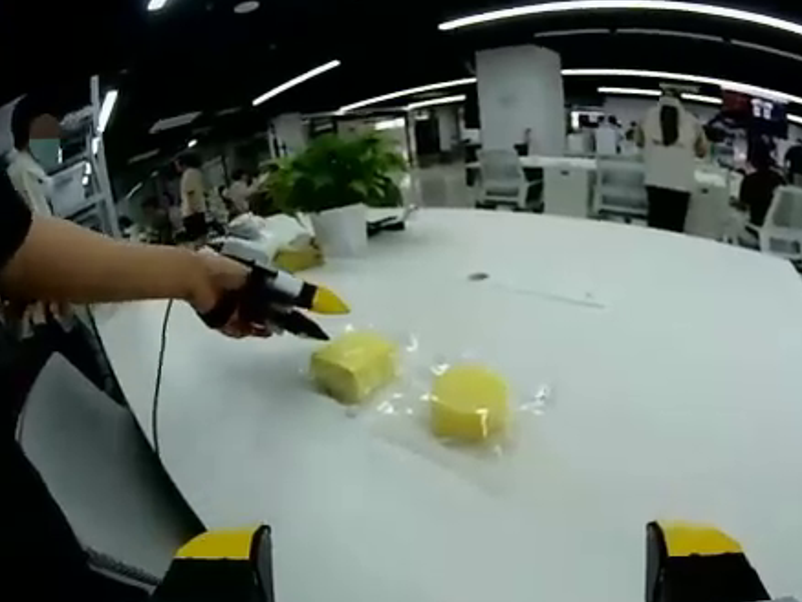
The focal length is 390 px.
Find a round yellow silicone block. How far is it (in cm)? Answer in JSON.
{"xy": [471, 401], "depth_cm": 34.9}
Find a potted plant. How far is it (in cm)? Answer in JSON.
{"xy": [341, 178], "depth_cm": 81.9}
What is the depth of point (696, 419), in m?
0.340
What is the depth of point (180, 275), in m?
0.330
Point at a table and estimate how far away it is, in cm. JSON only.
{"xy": [638, 403], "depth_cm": 37.5}
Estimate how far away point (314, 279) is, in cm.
80.9
